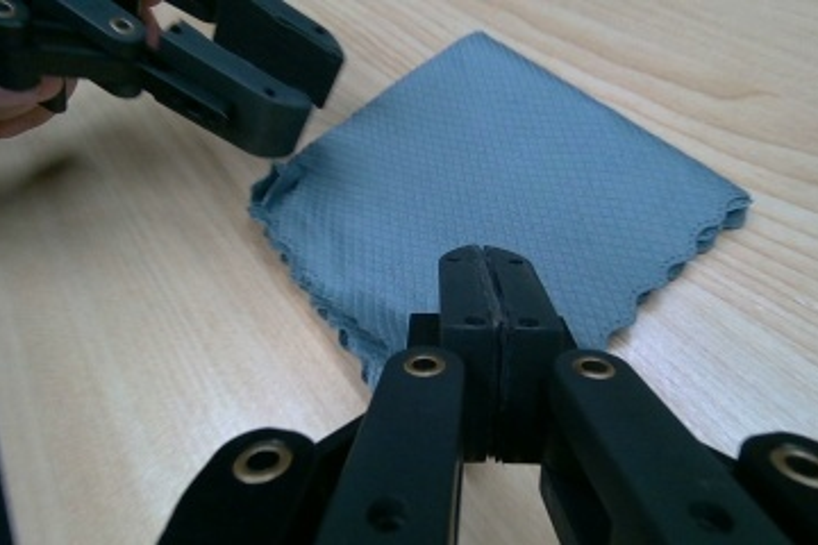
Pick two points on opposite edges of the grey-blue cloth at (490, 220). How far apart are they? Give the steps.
Actual size ≈ 12.3 cm
Endpoints: (337, 327), (632, 123)
Apparent size = √((632 − 337)² + (327 − 123)²) = 359 px
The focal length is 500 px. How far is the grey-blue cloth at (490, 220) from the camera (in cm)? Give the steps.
Depth = focal length × actual size / apparent size = 500 × 12.3 / 359 = 17.1 cm
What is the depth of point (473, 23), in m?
0.232
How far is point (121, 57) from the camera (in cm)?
12.4
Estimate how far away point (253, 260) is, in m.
0.171
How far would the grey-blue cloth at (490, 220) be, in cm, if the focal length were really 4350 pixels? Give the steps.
Depth = focal length × actual size / apparent size = 4350 × 12.3 / 359 = 149.0 cm
